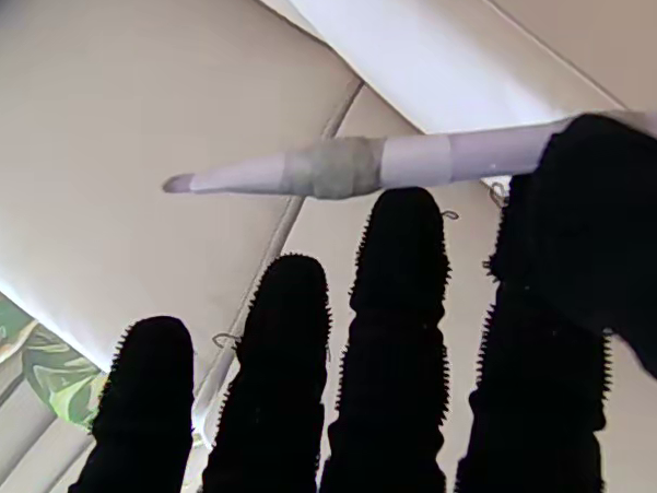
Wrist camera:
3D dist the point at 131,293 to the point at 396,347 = 23.7cm
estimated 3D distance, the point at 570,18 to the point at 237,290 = 22.4cm
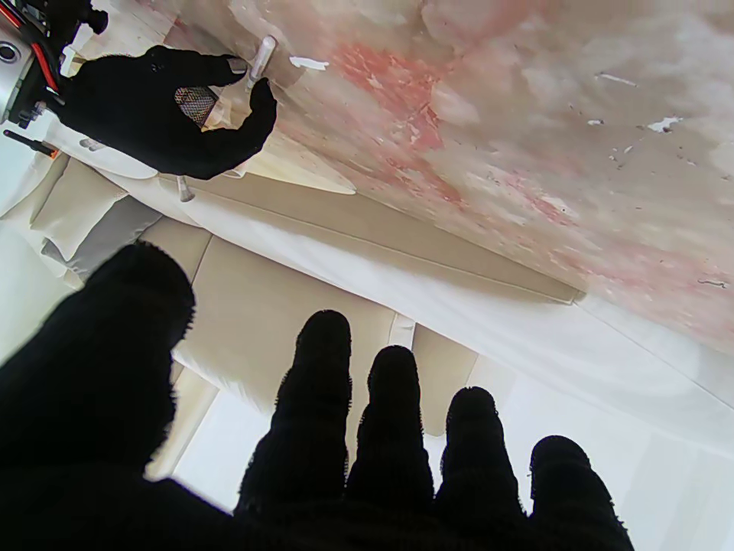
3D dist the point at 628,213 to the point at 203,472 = 68.3cm
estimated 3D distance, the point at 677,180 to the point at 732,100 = 6.3cm
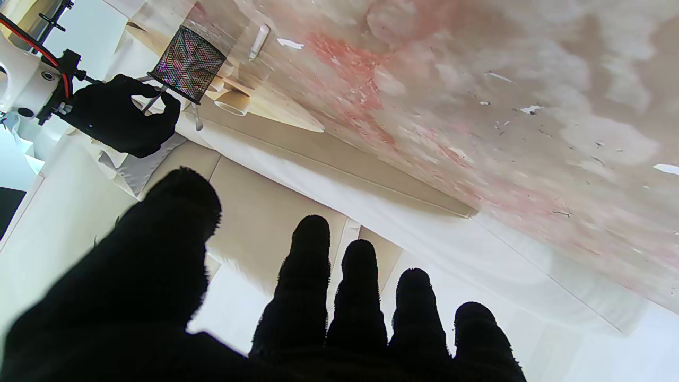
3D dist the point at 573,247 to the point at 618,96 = 33.9cm
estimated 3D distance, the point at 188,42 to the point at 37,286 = 78.2cm
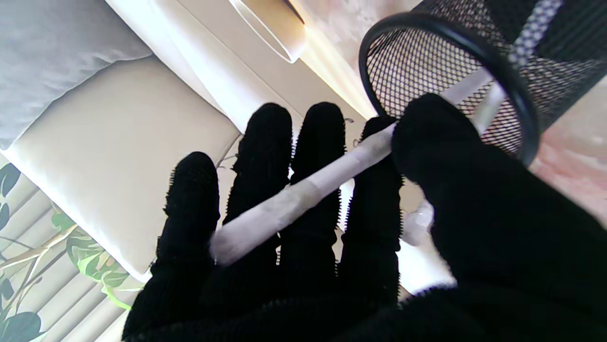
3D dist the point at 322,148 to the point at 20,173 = 38.3cm
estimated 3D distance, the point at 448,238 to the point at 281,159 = 5.7cm
